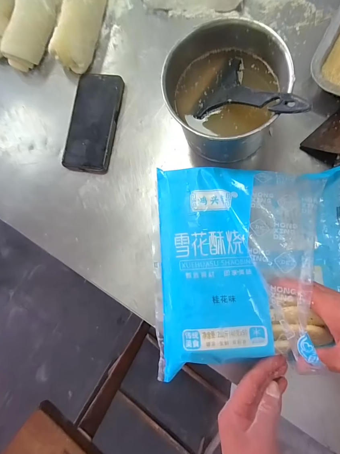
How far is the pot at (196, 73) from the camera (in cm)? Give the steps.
Edges: (227, 18), (227, 163)
Actual size across the view ≈ 20.6 cm
Size in pixels = 163 − 18 = 145 px
Focal length ≈ 240 px
Depth = focal length × actual size ÷ size in pixels = 240 × 20.6 ÷ 145 = 34.1 cm
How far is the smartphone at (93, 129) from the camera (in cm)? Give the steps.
Edges: (103, 74), (83, 172)
Actual size across the view ≈ 16.8 cm
Size in pixels = √((103 − 83)² + (172 − 74)²) = 100 px
Depth = focal length × actual size ÷ size in pixels = 240 × 16.8 ÷ 100 = 40.3 cm
